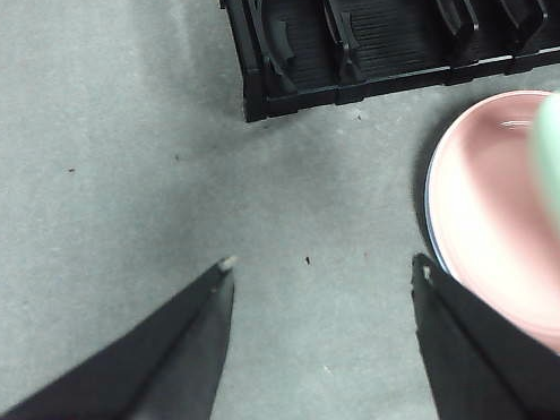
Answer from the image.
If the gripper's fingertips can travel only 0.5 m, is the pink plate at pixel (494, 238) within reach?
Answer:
Yes.
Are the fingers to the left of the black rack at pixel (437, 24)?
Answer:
Yes.
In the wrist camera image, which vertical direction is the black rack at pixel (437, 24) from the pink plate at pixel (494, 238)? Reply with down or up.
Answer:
Up.
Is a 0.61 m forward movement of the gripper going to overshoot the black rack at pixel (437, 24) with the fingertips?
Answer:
Yes.
